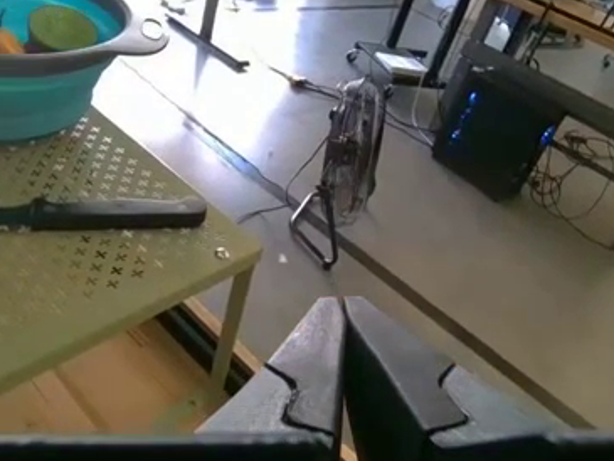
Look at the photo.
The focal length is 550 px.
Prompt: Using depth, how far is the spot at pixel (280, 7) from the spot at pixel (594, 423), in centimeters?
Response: about 377.8 centimeters

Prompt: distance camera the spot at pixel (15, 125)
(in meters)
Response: about 0.348 meters

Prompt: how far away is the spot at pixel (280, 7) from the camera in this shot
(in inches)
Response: about 173.6 inches

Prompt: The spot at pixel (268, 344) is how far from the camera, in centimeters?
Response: about 161.8 centimeters

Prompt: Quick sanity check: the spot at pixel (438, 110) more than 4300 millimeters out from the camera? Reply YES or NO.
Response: NO

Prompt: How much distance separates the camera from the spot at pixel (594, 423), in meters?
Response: about 1.778 meters

